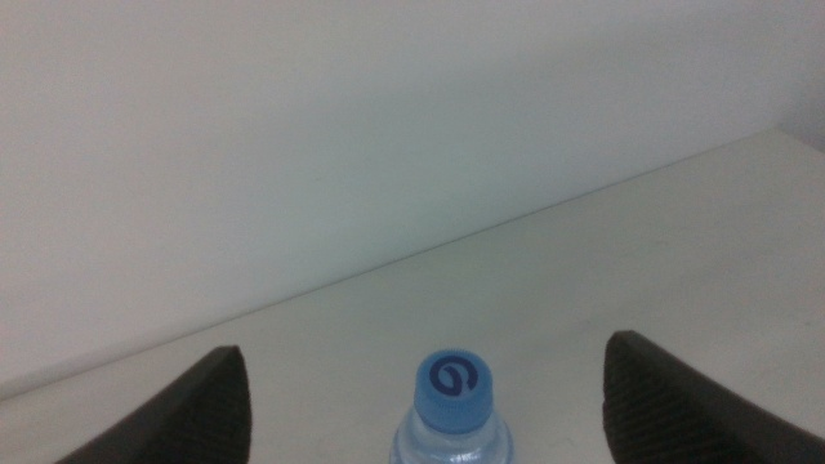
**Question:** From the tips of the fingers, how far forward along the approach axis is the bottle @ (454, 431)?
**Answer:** ~0.102 metres.

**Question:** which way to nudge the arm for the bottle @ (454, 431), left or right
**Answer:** Right.

